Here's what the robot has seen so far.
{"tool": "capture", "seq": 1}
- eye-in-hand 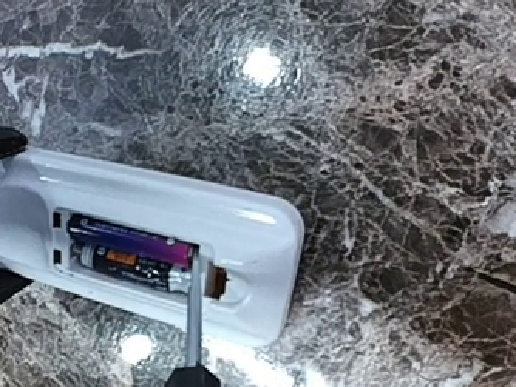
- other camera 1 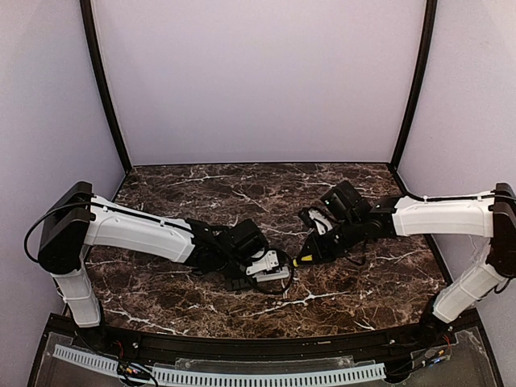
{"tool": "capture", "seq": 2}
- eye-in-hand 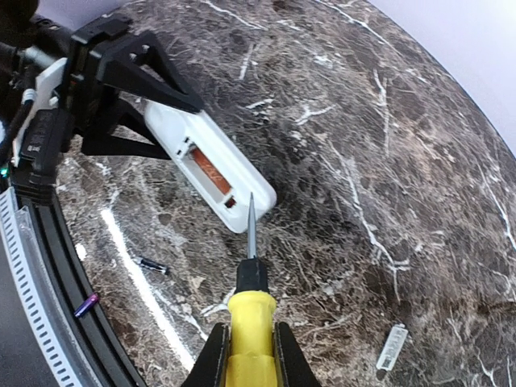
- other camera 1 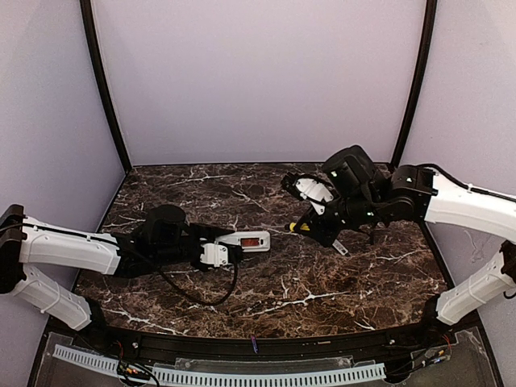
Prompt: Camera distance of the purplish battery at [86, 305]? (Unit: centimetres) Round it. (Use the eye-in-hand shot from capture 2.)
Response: Depth: 28 cm.

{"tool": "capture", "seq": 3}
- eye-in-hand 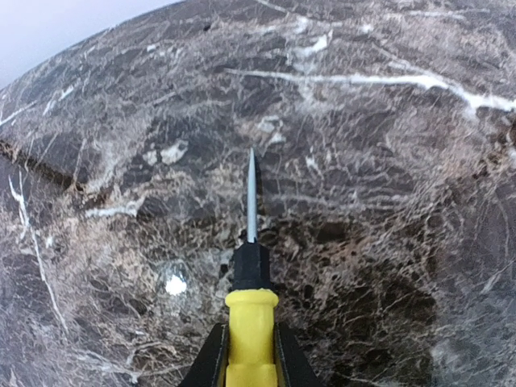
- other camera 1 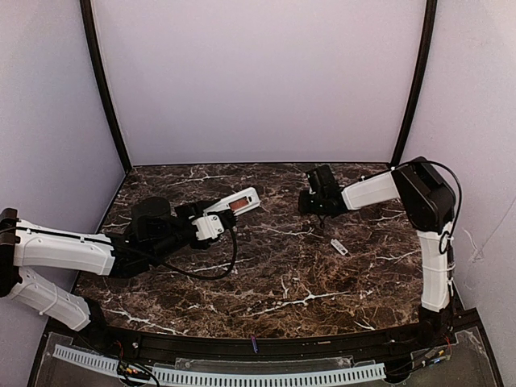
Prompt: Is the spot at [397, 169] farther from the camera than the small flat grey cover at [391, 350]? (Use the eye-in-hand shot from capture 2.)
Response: Yes.

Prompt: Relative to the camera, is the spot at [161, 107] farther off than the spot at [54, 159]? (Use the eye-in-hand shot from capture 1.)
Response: Yes.

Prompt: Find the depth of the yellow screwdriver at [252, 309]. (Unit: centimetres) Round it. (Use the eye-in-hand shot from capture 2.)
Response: Somewhere near 9 cm.

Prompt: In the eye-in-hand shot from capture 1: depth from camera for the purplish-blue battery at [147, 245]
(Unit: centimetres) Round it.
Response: I'd estimate 16 cm.

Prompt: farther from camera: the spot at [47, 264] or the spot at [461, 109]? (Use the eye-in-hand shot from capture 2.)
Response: My answer is the spot at [461, 109].

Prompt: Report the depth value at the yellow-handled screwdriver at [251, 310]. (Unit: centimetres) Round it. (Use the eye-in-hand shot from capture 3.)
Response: 8 cm, roughly.

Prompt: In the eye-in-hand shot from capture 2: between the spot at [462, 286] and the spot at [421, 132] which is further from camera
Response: The spot at [421, 132] is farther.

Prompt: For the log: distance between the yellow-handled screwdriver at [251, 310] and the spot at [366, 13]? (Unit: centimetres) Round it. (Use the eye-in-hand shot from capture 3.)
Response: They're about 19 cm apart.

